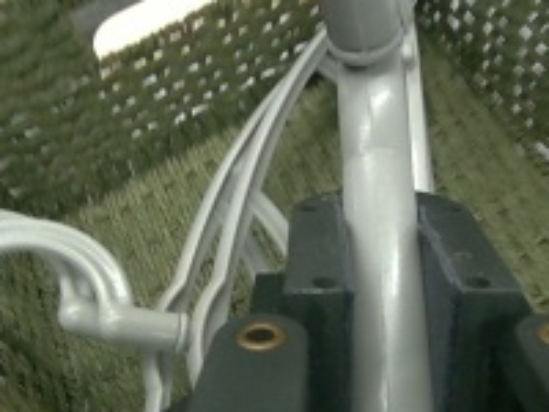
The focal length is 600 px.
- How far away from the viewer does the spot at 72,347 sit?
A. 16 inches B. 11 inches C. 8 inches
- B.
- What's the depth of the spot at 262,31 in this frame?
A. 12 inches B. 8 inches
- A.
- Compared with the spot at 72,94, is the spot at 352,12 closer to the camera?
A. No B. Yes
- B.
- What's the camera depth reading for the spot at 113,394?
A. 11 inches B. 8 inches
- A.
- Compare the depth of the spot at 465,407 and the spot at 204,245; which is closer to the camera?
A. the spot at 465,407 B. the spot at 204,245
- A.
